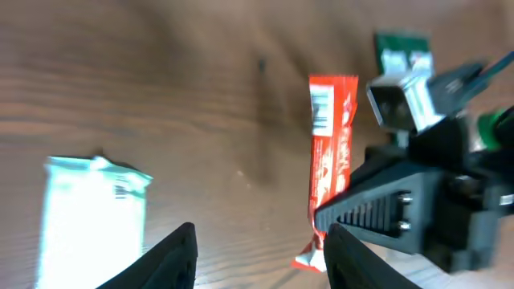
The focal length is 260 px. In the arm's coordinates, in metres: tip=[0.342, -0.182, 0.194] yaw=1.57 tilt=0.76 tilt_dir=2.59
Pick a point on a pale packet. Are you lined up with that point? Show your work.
Pale packet: pixel (92, 217)
Spot straight below the gripper: (171, 205)
Gap right in the picture: about -0.069 m
Gap up in the picture: about -0.008 m
Picture right, in the arm's axes = (cos(yaw), sin(yaw)) = (cos(1.57), sin(1.57)) = (0.001, 1.000)
Picture up, in the arm's axes = (-sin(yaw), cos(yaw)) = (-1.000, 0.001)
Move = gap right * picture right + gap up * picture up = -0.069 * (0.001, 1.000) + (-0.008) * (-1.000, 0.001) = (0.008, -0.069) m
New position = tip + move = (0.342, -0.182) + (0.008, -0.069) = (0.350, -0.251) m
Distance to move = sqrt(0.008^2 + (-0.069)^2) = 0.069 m
Lined up (within 0.02 m)? 0.069 >= 0.02, so no
